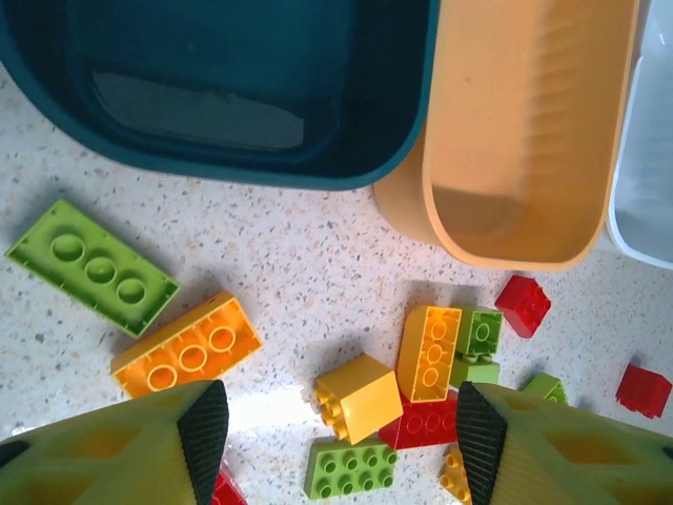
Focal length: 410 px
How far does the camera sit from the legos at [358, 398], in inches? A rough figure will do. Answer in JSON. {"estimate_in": 9}
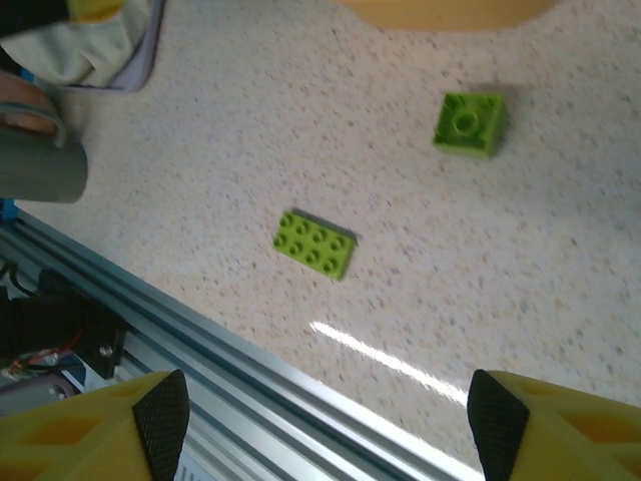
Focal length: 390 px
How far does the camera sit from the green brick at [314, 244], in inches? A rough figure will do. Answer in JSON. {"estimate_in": 11}
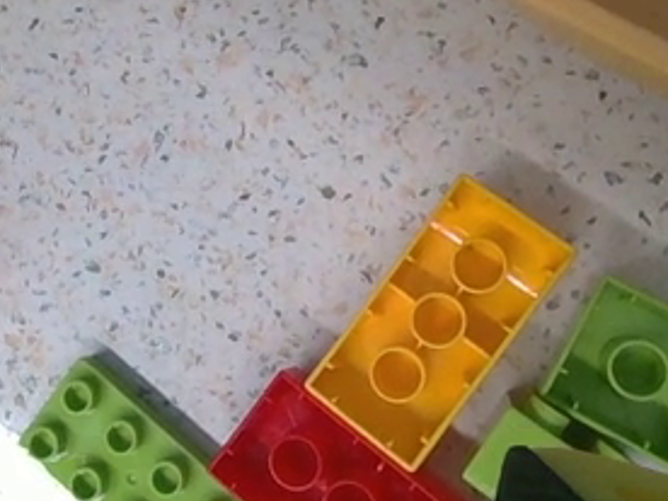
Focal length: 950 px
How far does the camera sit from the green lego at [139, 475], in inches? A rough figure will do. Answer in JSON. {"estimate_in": 10}
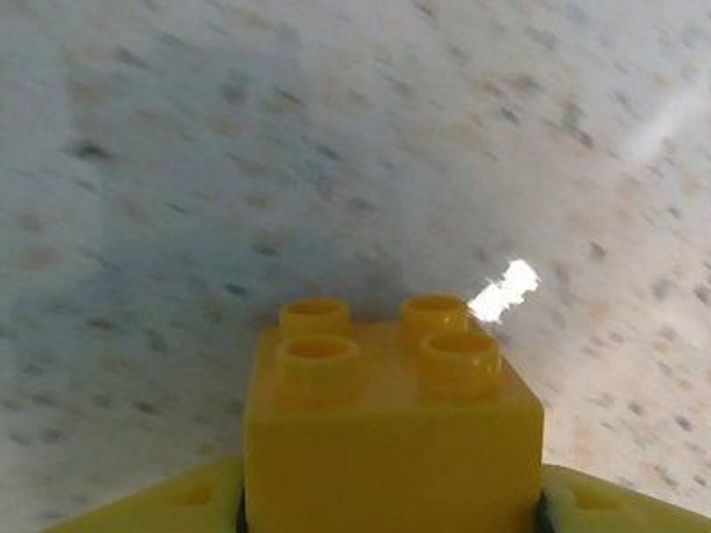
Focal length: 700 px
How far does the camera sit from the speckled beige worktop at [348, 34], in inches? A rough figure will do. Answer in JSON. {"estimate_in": 4}
